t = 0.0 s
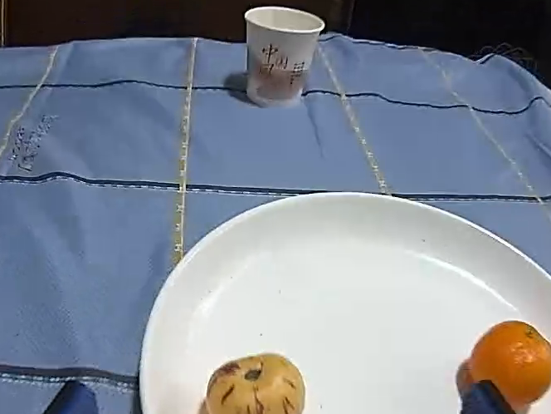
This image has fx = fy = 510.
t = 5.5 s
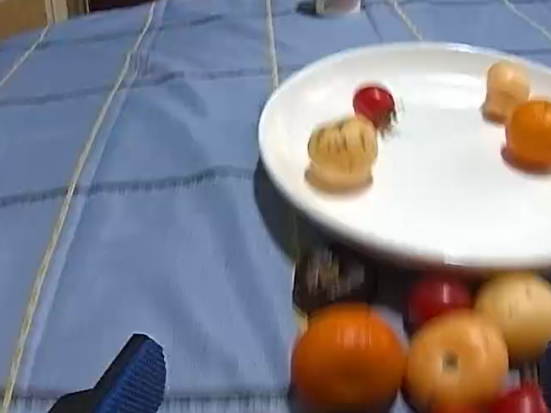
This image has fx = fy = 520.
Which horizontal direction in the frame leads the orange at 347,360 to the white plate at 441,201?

right

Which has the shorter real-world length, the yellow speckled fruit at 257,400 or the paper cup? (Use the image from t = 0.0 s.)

yellow speckled fruit

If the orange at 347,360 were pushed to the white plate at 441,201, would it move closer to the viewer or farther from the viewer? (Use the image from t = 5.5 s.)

farther

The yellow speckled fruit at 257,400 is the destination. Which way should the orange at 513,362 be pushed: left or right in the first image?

left

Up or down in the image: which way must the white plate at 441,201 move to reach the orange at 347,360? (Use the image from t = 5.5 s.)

down

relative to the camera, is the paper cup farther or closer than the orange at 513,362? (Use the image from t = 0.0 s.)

farther

